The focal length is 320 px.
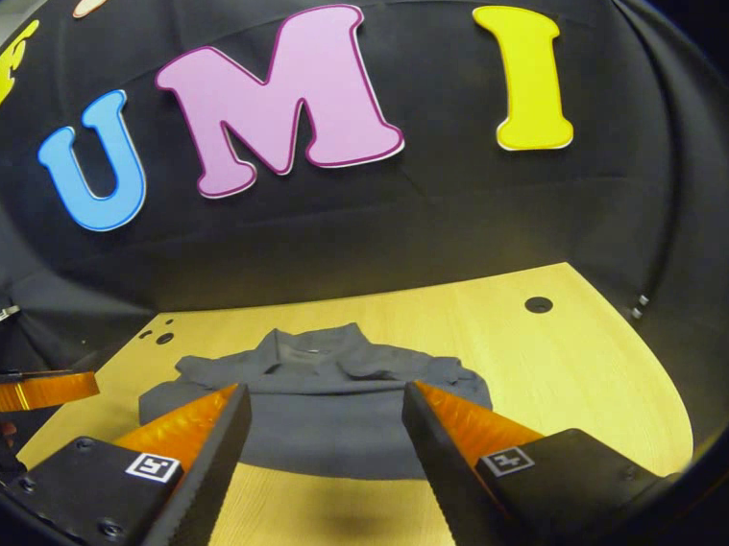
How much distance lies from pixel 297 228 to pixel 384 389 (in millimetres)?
330

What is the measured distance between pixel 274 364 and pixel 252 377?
4.6 centimetres

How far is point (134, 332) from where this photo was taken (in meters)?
0.658

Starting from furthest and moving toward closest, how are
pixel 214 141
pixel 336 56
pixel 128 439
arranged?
pixel 214 141
pixel 336 56
pixel 128 439

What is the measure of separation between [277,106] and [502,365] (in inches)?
21.33

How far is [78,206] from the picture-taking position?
42.5 cm

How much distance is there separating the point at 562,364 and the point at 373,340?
32.4cm

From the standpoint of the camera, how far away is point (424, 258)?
1.912 ft

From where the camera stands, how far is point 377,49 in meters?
0.325

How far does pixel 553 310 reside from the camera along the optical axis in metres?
0.485

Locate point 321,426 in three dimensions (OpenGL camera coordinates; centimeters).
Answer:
(-4.8, -22.2, -34.6)

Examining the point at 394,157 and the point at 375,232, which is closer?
the point at 394,157

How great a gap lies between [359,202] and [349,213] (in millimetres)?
28

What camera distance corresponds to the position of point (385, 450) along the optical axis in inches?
11.86

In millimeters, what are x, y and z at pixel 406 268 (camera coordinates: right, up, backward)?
(83, 10, -599)

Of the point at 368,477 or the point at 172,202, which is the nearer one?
the point at 368,477

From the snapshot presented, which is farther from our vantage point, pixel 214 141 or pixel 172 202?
pixel 172 202

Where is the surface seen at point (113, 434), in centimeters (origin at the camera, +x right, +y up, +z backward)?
(-42.5, -34.2, -33.7)

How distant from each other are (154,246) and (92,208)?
17.3 cm

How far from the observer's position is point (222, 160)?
42.0 cm

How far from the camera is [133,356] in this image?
56.6cm

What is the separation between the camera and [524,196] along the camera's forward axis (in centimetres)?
49.4

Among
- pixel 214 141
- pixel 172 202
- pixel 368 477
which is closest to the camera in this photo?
pixel 368 477
